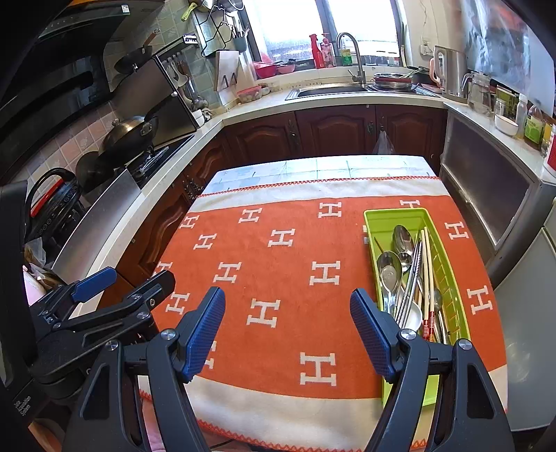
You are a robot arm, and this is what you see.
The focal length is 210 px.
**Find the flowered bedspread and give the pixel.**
I can't see the flowered bedspread here.

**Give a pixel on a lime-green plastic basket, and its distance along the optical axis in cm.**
(445, 278), 23.9 cm

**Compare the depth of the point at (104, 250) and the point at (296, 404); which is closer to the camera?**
the point at (296, 404)

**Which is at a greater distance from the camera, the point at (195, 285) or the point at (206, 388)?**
the point at (195, 285)

